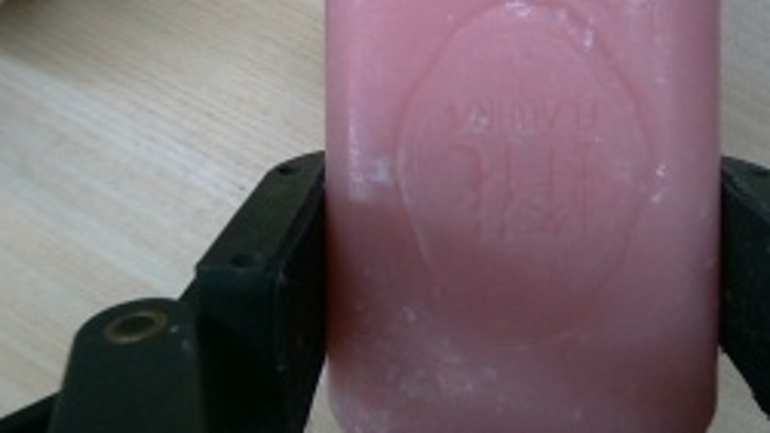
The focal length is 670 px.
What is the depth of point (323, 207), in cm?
8.8
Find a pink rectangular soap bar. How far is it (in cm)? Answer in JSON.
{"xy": [519, 121], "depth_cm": 8.1}
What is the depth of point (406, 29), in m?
0.081
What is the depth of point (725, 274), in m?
0.087
